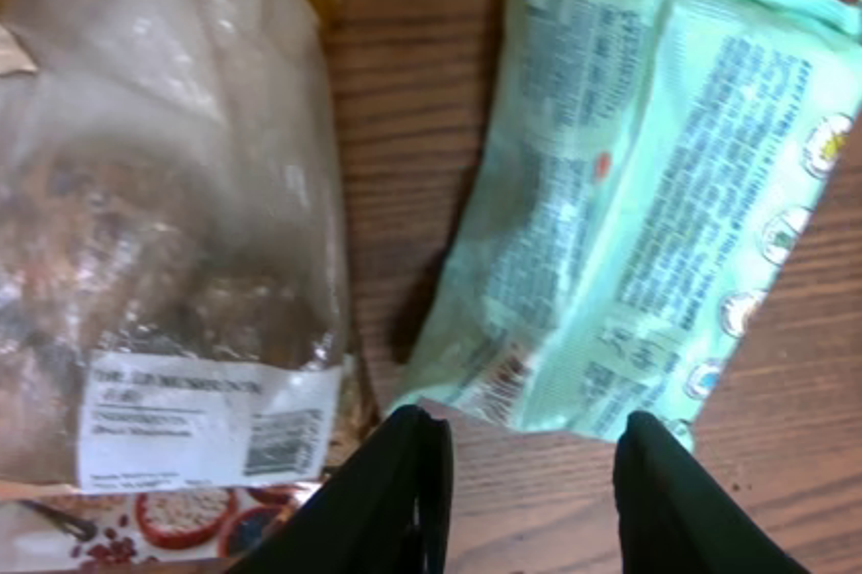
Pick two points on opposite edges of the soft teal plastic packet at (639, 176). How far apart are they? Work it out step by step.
Actual size ≈ 6.7 cm
Opposite edges: (489, 140), (808, 217)
Apparent size = sqrt((808 - 489)^2 + (217 - 140)^2) = 328 px
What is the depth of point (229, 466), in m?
0.143
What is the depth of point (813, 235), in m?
0.169
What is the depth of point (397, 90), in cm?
15.1
